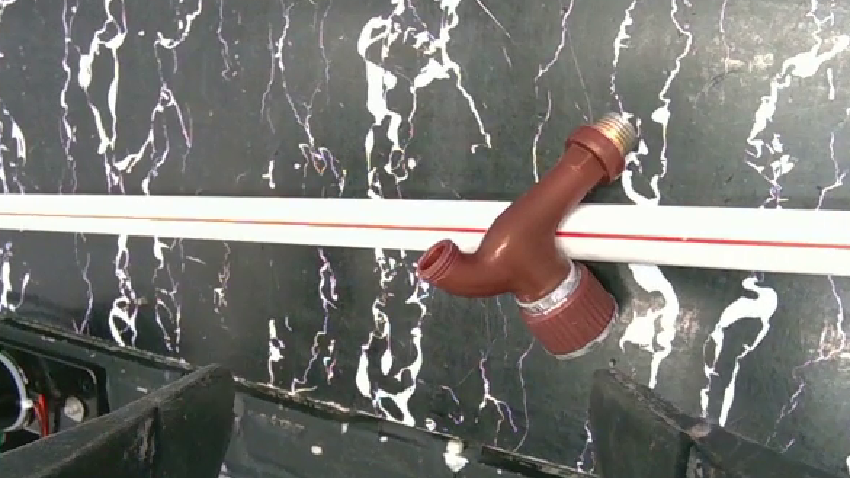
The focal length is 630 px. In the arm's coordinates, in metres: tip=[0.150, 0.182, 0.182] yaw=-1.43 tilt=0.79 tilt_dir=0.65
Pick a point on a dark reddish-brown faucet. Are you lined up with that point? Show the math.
Dark reddish-brown faucet: at (519, 265)
Going straight down, the gripper lands at: (554, 293)
Error right in the image ~ -0.013 m
Error up in the image ~ 0.012 m
Image right, in the arm's axes = (cos(yaw), sin(yaw)) = (cos(-1.43), sin(-1.43)) = (0.140, -0.990)
Image up, in the arm's axes = (-sin(yaw), cos(yaw)) = (0.990, 0.140)
Move = error right * image right + error up * image up = -0.013 * (0.140, -0.990) + 0.012 * (0.990, 0.140) = (0.010, 0.015) m
Goal = tip + move = (0.150, 0.182) + (0.010, 0.015) = (0.160, 0.197) m
Distance to move = sqrt(0.010**2 + 0.015**2) = 0.018 m
Lined up (within 0.02 m)? 0.018 < 0.02, so yes
